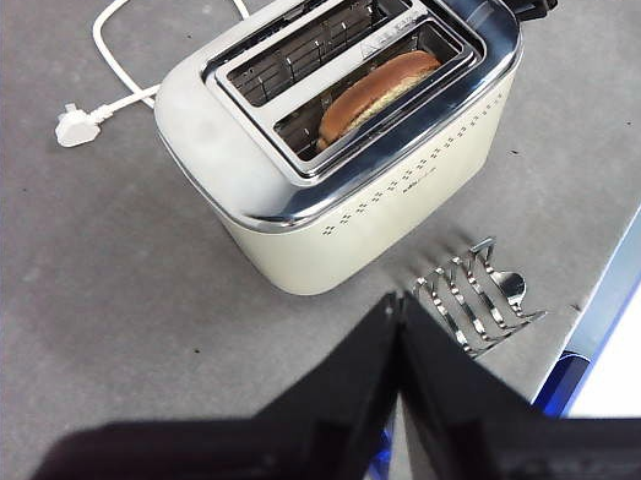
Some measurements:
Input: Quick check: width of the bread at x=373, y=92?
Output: 23 millimeters
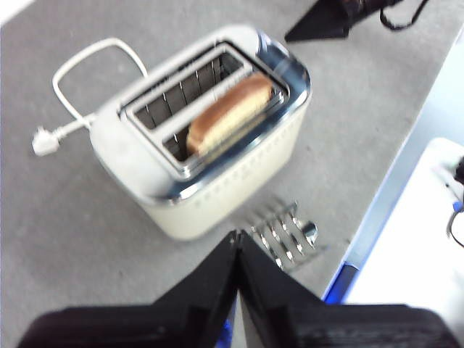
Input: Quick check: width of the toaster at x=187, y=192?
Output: 248 millimeters
